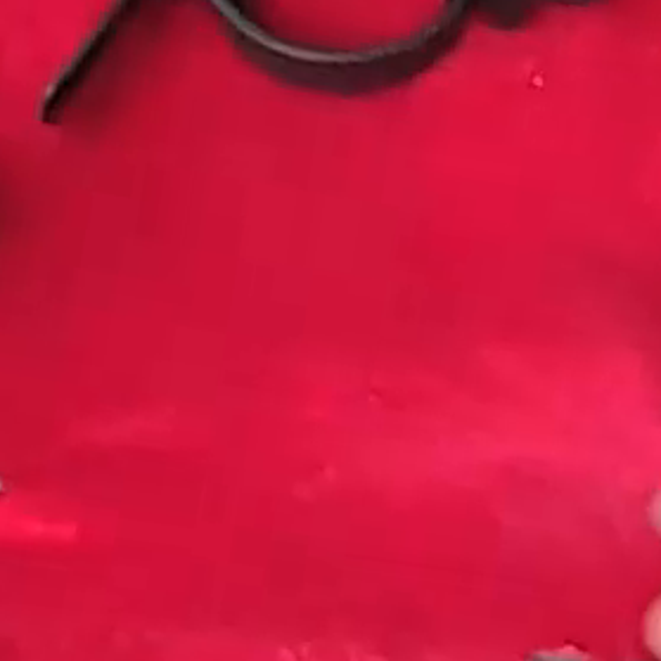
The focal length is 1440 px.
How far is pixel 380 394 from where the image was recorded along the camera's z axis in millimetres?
338

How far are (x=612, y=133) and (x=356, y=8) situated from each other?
83 mm

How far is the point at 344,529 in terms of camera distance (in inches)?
12.66

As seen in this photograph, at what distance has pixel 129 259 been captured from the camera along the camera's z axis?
0.351m

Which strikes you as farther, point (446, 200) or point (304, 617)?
point (446, 200)

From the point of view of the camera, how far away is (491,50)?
374mm

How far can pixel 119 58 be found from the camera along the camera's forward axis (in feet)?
1.203

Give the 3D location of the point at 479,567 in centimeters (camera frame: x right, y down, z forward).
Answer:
(3.3, 5.3, 31.7)

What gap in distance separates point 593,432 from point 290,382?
72 mm

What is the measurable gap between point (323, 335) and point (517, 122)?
0.077m

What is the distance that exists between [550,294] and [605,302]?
0.013 metres

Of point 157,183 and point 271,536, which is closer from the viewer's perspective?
point 271,536

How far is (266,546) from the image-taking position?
31.9 cm

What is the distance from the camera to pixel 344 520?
0.322 metres

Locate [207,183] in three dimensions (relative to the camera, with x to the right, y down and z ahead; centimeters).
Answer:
(-3.0, -3.6, 35.8)

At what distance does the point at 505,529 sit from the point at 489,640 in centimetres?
2.6

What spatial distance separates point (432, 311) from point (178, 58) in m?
0.092

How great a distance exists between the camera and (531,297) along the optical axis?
0.349 metres

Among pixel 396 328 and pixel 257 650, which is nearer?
pixel 257 650

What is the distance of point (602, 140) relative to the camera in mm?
364

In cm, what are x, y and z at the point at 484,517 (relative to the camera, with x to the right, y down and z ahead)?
(3.5, 4.2, 32.3)
